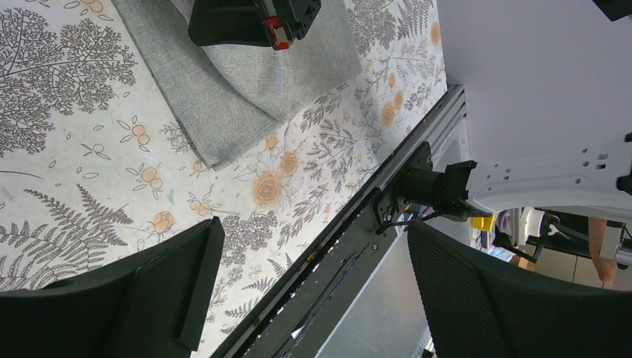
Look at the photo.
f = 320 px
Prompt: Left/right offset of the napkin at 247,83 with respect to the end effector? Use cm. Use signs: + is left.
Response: 6.2

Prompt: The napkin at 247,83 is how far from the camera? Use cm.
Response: 29.2

